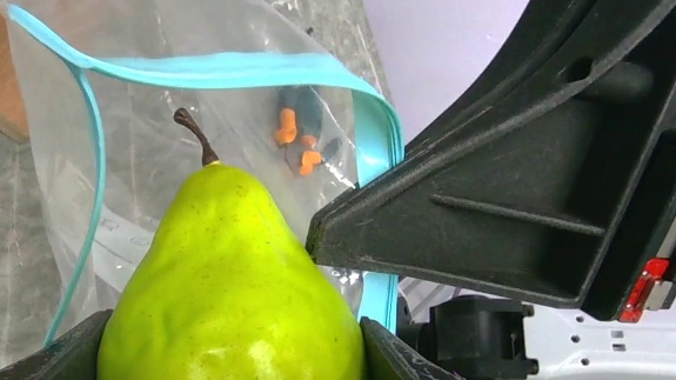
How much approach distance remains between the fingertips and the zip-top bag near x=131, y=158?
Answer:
About 19.0 centimetres along the axis.
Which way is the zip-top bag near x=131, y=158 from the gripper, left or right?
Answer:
Left!
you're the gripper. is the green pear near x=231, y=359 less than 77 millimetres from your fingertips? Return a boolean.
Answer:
true
